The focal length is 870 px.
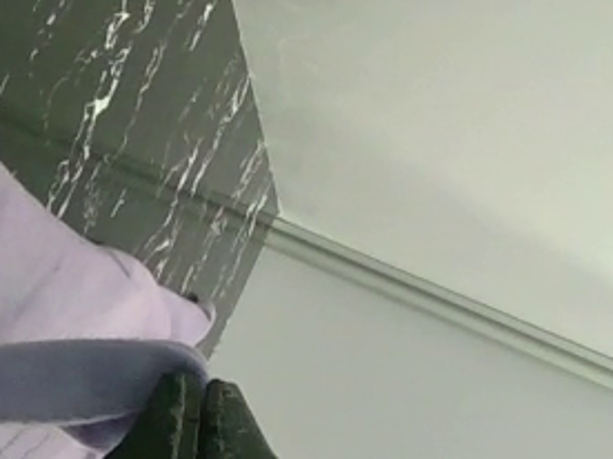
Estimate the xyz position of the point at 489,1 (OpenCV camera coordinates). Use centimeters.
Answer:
(7.6, -9.6, 37.9)

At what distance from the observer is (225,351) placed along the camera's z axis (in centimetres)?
98.6

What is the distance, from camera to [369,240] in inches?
35.65

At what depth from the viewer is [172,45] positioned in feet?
1.369

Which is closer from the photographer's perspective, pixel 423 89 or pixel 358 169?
pixel 423 89

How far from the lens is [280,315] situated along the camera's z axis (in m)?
0.996

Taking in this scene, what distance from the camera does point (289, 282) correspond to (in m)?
1.003

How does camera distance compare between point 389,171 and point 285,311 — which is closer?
point 389,171

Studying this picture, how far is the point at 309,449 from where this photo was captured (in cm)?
96.7

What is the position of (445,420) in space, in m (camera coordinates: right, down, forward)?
(0.152, 0.212, 0.970)

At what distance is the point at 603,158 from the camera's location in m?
0.479

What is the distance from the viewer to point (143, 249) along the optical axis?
505 millimetres

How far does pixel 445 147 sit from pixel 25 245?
12.86 inches

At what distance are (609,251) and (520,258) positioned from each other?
0.115m

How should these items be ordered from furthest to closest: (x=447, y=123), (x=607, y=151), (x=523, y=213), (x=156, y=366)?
1. (x=523, y=213)
2. (x=447, y=123)
3. (x=607, y=151)
4. (x=156, y=366)

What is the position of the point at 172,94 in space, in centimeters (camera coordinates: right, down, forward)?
(-7.0, -6.9, 44.6)

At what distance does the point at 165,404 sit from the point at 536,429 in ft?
2.973

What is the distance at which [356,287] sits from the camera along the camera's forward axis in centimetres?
99.9

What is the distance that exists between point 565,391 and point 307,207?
35.3cm

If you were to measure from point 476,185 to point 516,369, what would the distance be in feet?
1.393

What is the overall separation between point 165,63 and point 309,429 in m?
0.634

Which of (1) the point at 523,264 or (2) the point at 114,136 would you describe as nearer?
(2) the point at 114,136

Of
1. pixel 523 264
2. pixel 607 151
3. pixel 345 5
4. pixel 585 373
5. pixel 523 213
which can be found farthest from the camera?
pixel 585 373
